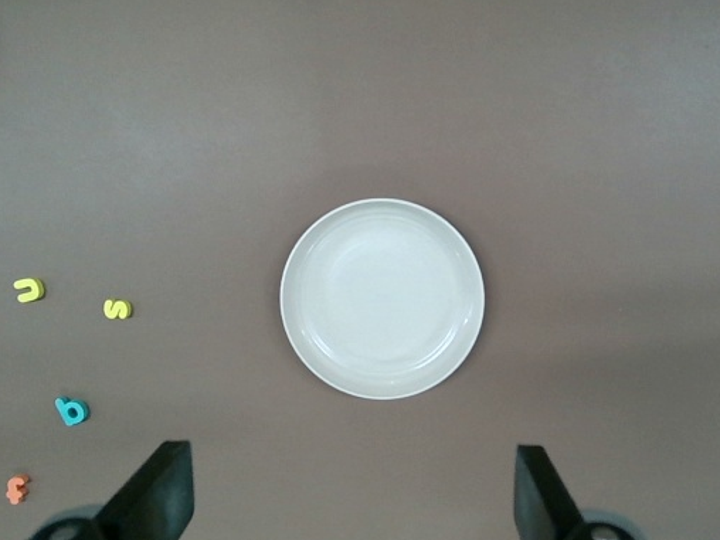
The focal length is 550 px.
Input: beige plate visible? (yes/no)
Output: Yes.
